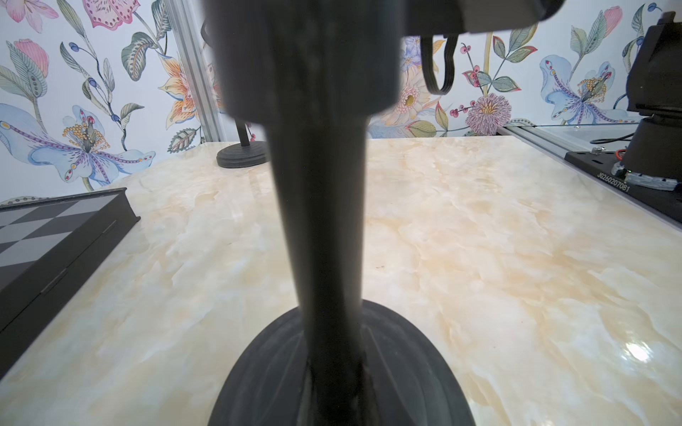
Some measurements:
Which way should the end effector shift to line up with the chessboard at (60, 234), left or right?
left
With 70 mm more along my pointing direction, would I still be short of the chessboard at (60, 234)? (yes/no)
Yes.
